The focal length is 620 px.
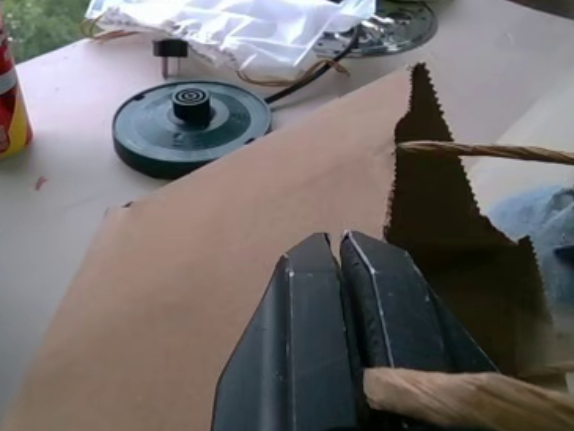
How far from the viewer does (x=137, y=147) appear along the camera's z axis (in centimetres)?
43.3

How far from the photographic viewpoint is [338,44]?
1.838 feet

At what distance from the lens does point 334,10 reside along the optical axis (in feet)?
1.81

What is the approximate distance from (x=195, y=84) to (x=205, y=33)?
2.15 inches

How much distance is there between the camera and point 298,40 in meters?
0.53

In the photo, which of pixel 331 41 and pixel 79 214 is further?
pixel 331 41

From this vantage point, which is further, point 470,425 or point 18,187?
point 18,187

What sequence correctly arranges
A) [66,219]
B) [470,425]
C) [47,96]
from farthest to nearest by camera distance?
[47,96], [66,219], [470,425]

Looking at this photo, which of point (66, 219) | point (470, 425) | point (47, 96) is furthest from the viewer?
point (47, 96)

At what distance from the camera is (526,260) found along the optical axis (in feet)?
0.64

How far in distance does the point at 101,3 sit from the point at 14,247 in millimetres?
319

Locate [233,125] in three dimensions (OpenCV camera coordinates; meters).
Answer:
(-0.039, -0.066, 0.457)

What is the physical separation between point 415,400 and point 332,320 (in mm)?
14

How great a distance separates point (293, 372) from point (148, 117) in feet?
1.39

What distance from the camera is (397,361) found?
6.2cm

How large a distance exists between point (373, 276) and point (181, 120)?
0.40 metres

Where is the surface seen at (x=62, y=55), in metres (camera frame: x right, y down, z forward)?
(-0.206, -0.146, 0.569)

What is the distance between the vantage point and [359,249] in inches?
3.34

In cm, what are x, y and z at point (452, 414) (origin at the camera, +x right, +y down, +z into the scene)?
(1.5, 1.8, 5.7)

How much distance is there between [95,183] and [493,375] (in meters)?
0.40

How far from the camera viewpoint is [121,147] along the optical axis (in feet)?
1.43

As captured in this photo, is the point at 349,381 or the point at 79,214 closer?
the point at 349,381

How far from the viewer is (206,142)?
0.44 metres
